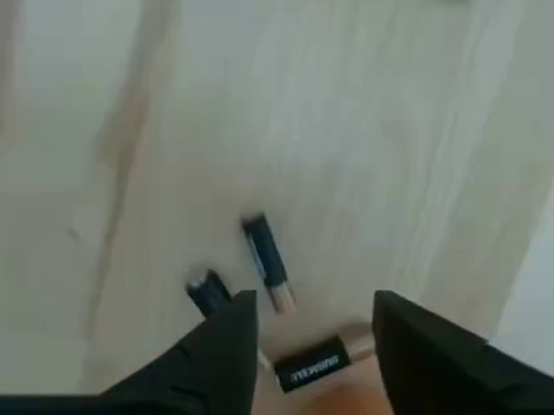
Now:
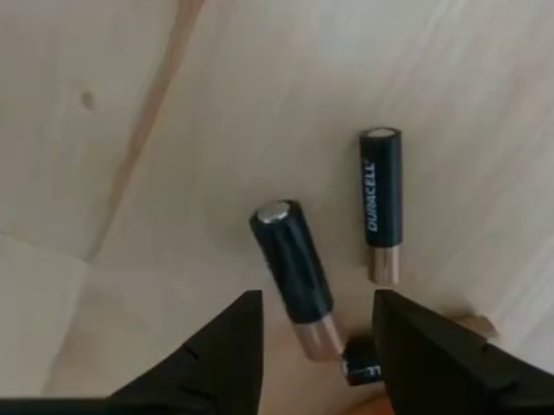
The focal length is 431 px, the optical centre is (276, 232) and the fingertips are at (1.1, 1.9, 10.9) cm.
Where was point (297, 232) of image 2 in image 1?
[216, 288]
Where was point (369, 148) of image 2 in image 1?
[246, 227]
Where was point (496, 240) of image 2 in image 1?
[356, 272]
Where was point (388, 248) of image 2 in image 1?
[278, 286]
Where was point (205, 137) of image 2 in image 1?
[147, 243]
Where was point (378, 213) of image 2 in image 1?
[264, 265]
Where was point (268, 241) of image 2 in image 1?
[199, 299]
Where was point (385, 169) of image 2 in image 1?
[259, 237]
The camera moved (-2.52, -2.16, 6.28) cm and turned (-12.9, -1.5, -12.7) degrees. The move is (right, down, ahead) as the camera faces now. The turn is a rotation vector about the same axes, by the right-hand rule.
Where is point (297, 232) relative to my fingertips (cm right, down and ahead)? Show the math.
Match in image 1: (216, 288)
Lens distortion: small
Corrected for the turn = (216, 288) rotated by (12.9, 1.5, 12.7) degrees = (227, 178)
Parallax in x = 227 - 297 = -70 px
Pixels from centre = 227 - 276 = -49 px
Depth = (focal length · move right - pixels from centre · move ahead) / parallax = (431 · (-2.52) - (-49) · 6.28) / (-70) = (-1086.12 - (-307.72)) / (-70) = -778.4 / (-70) = 11.1 cm
Right of the camera = (x - centre x) · depth / focal length = (297 - 276) · 11.1 / 431 = 0.5 cm
Down from the camera = (y - centre y) · depth / focal length = (232 - 232) · 11.1 / 431 = 0.0 cm
From the fingertips = (right, down, depth) - fingertips = (0.5, 0.0, 11.1) - (1.1, 1.9, 10.9) = (-0.6, -1.9, 0.2) cm
Between the fingers? maybe
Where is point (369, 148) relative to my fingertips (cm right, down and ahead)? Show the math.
Match in image 1: (246, 227)
Lens distortion: small
Corrected for the turn = (246, 227) rotated by (12.9, 1.5, 12.7) degrees = (269, 123)
Parallax in x = 269 - 369 = -100 px
Pixels from centre = 269 - 276 = -7 px
Depth = (focal length · move right - pixels from centre · move ahead) / parallax = (431 · (-2.52) - (-7) · 6.28) / (-100) = (-1086.12 - (-43.96)) / (-100) = -1042.16 / (-100) = 10.4 cm
Right of the camera = (x - centre x) · depth / focal length = (369 - 276) · 10.4 / 431 = 2.2 cm
Down from the camera = (y - centre y) · depth / focal length = (148 - 232) · 10.4 / 431 = -2.0 cm
From the fingertips = (right, down, depth) - fingertips = (2.2, -2.0, 10.4) - (1.1, 1.9, 10.9) = (1.1, -3.9, -0.5) cm
Between the fingers? no
